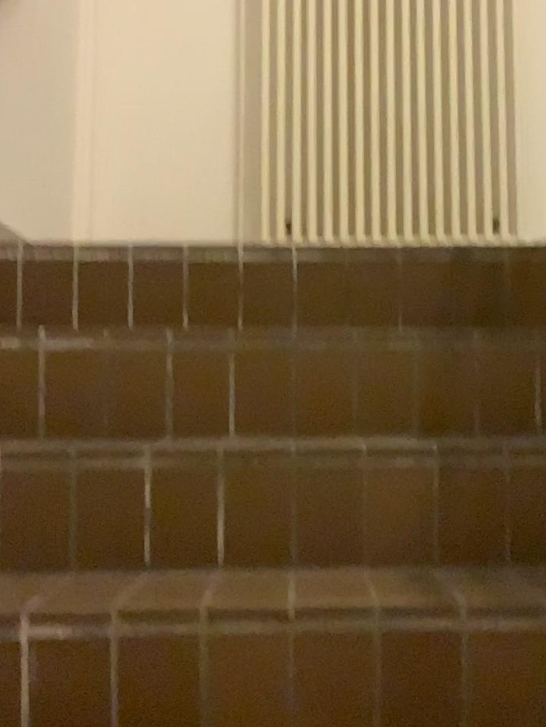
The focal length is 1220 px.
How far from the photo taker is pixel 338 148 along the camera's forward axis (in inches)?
137

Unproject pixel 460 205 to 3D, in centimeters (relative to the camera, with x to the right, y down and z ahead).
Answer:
(53, -45, 342)

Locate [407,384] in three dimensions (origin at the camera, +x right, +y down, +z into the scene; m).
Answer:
(0.23, 0.04, 2.07)

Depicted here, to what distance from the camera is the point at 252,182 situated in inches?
139

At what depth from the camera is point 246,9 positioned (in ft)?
11.7

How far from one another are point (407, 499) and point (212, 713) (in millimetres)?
446

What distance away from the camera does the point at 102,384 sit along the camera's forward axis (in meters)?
2.09

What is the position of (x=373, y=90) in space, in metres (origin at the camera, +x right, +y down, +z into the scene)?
(0.29, -0.79, 3.47)

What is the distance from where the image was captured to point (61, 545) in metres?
1.76

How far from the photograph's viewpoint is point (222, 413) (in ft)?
6.76

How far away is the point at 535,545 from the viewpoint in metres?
1.77

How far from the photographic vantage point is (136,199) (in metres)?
3.57

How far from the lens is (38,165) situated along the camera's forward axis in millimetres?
3106
